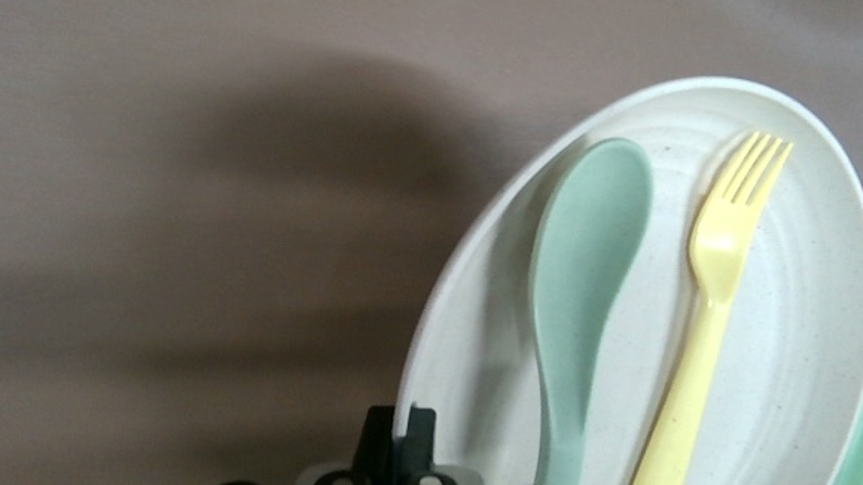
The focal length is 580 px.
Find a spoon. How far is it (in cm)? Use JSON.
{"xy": [588, 286], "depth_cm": 17.8}
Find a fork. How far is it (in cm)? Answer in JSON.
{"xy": [716, 314], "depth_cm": 21.2}
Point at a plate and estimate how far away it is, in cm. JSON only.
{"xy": [813, 328], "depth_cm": 22.8}
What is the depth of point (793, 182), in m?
0.205
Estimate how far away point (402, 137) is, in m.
0.254
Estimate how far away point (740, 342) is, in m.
0.224
